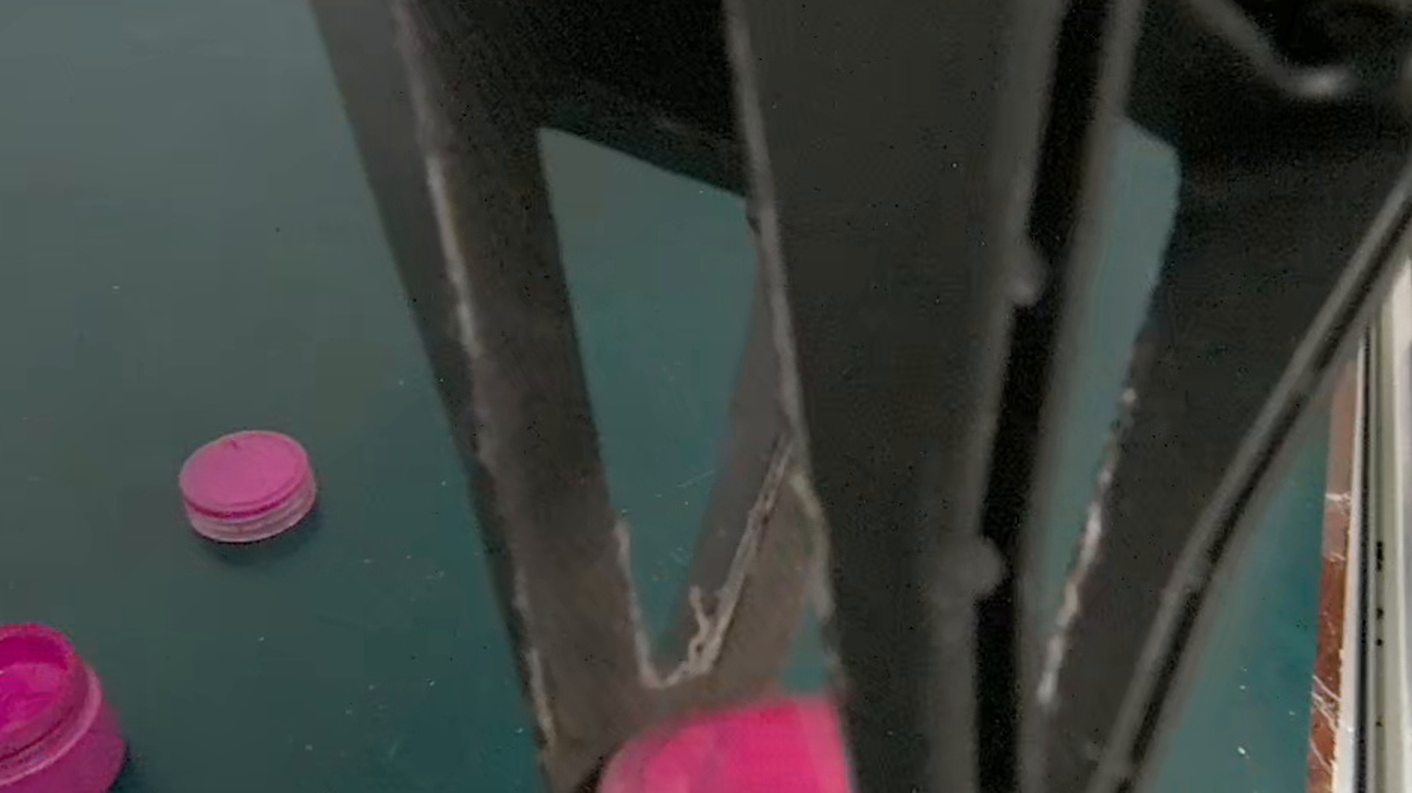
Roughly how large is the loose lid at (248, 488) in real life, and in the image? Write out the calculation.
Actual span: about 3.5 cm
Edges: (234, 432), (262, 543)
Apparent span = sqrt((262 - 234)^2 + (543 - 432)^2) = 114 px
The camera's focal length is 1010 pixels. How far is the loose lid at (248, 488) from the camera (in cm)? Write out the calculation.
Depth = focal length * actual span / apparent span = 1010 * 3.5 / 114 = 31.0 cm
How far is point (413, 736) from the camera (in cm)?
25.0
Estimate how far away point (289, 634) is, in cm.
26.5
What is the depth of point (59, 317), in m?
0.34
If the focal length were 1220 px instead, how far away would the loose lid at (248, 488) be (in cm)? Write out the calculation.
Depth = focal length * actual span / apparent span = 1220 * 3.5 / 114 = 37.5 cm
